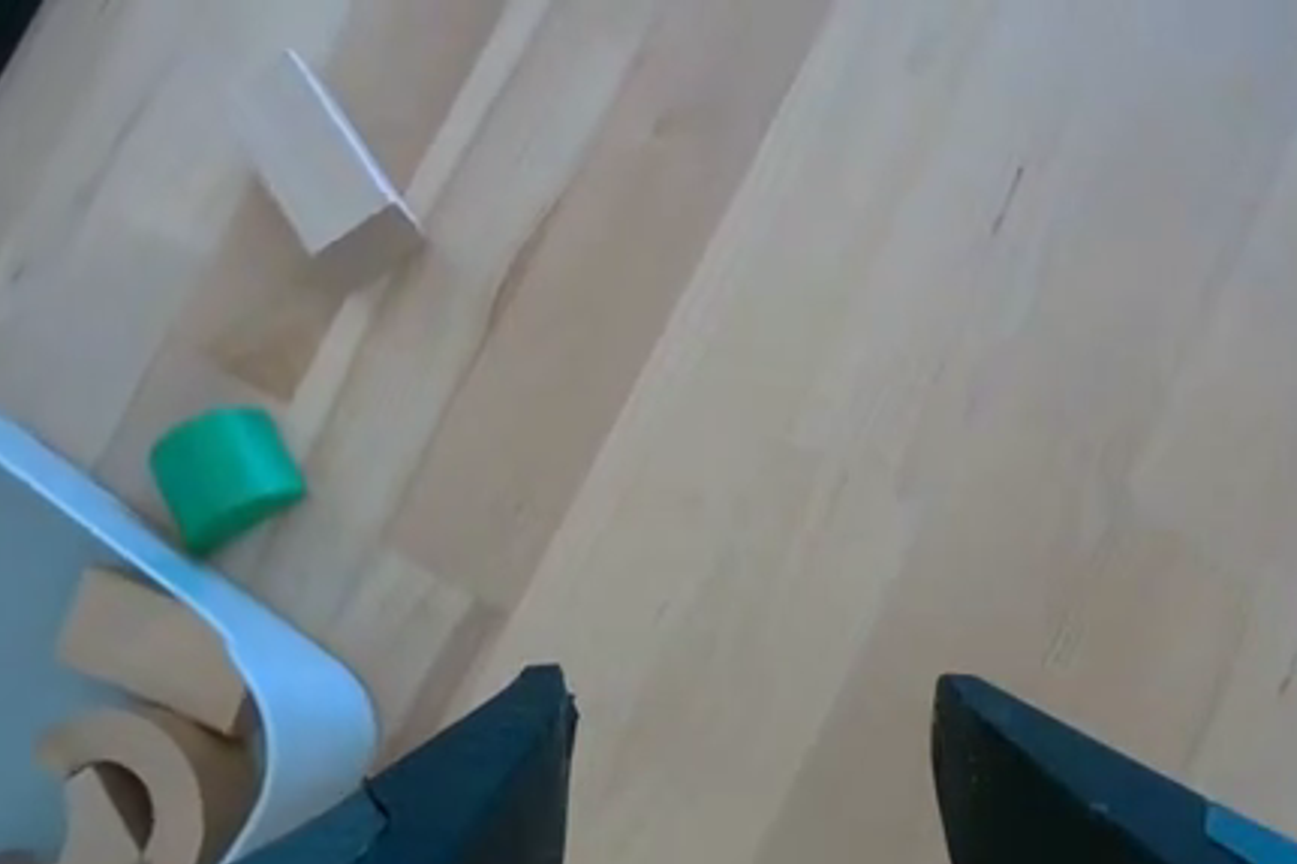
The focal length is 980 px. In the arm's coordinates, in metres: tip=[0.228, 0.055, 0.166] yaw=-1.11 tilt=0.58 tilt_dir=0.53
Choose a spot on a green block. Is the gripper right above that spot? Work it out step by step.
Green block: at (224, 468)
Where the gripper would land: (732, 758)
Gap right in the picture ≈ -0.146 m
Gap up in the picture ≈ 0.082 m
Picture right, in the arm's axes = (cos(yaw), sin(yaw)) = (cos(-1.11), sin(-1.11)) = (0.445, -0.896)
Picture up, in the arm's axes = (-sin(yaw), cos(yaw)) = (0.896, 0.445)
Move = gap right × picture right + gap up × picture up = -0.146 × (0.445, -0.896) + 0.082 × (0.896, 0.445) = (0.009, 0.167) m
Target = tip + move = (0.228, 0.055) + (0.009, 0.167) = (0.237, 0.222) m
Length of the move = √(0.009² + 0.167²) = 0.167 m
Lined up (within 0.02 m)? 0.167 ≥ 0.02, so no
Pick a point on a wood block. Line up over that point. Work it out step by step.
Wood block: at (317, 170)
Where the gripper would land: (732, 758)
Gap right in the picture ≈ -0.116 m
Gap up in the picture ≈ 0.164 m
Picture right, in the arm's axes = (cos(yaw), sin(yaw)) = (cos(-1.11), sin(-1.11)) = (0.445, -0.896)
Picture up, in the arm's axes = (-sin(yaw), cos(yaw)) = (0.896, 0.445)
Move = gap right × picture right + gap up × picture up = -0.116 × (0.445, -0.896) + 0.164 × (0.896, 0.445) = (0.095, 0.177) m
Target = tip + move = (0.228, 0.055) + (0.095, 0.177) = (0.323, 0.232) m
Length of the move = √(0.095² + 0.177²) = 0.201 m
Lined up before the move (within 0.02 m)? 0.201 ≥ 0.02, so no
